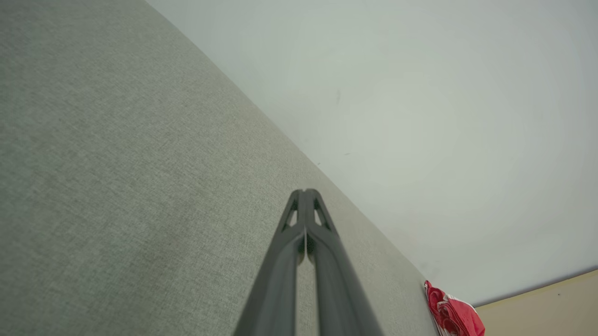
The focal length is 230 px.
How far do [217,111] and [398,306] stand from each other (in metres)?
0.378

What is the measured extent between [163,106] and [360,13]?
0.471 meters

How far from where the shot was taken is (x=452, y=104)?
0.569 m

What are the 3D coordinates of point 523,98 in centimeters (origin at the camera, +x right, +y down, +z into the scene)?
(55.8, -15.5, 53.7)

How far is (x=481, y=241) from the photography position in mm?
815

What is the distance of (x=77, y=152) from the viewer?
0.455 feet

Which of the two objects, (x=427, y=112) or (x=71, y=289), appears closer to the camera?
(x=71, y=289)

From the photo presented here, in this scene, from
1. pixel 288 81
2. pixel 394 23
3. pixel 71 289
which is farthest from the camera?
pixel 288 81

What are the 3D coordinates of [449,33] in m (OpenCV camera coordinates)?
(0.336, -0.282, 0.491)

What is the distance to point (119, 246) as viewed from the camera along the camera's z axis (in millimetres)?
128

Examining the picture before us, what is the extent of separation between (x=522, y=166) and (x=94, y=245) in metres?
0.916

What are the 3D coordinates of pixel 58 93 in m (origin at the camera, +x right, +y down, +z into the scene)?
(-0.161, -0.046, 0.149)

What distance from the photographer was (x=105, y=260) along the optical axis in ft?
0.391

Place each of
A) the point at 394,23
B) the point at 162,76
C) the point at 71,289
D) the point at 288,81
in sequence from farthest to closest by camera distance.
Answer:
the point at 288,81
the point at 394,23
the point at 162,76
the point at 71,289

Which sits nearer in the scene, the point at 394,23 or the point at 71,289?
the point at 71,289

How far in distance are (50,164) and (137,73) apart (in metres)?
0.125

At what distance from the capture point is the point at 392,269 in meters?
0.403

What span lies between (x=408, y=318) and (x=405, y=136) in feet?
1.437

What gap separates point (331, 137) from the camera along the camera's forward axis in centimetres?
65.5

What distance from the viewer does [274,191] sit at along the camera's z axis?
25.4cm

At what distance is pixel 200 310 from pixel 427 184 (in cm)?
73.3

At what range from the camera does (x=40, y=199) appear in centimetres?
11.2

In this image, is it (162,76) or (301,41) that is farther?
(301,41)
